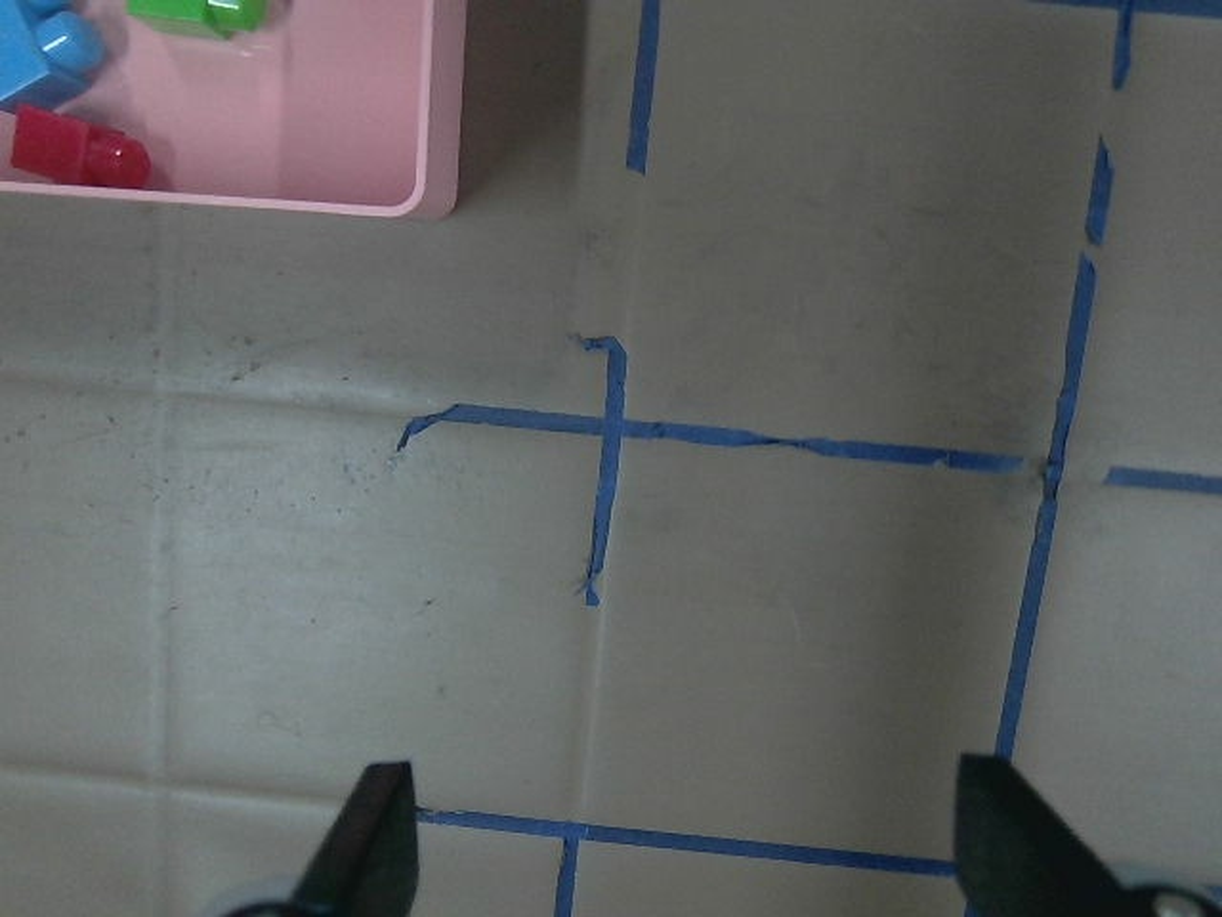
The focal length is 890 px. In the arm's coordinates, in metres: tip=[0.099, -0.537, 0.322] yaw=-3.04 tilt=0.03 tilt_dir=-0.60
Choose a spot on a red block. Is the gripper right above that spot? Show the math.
Red block: pixel (69, 151)
Spot straight below the gripper: (653, 509)
Gap right in the picture ≈ -0.285 m
Gap up in the picture ≈ 0.191 m
Picture right, in the arm's axes = (cos(yaw), sin(yaw)) = (cos(-3.04), sin(-3.04)) = (-0.995, -0.101)
Picture up, in the arm's axes = (-sin(yaw), cos(yaw)) = (0.101, -0.995)
Move = gap right × picture right + gap up × picture up = -0.285 × (-0.995, -0.101) + 0.191 × (0.101, -0.995) = (0.303, -0.161) m
New position = tip + move = (0.099, -0.537) + (0.303, -0.161) = (0.402, -0.698) m
Distance to move = √(0.303² + (-0.161)²) = 0.343 m
Lined up (within 0.02 m)? 0.343 ≥ 0.02, so no
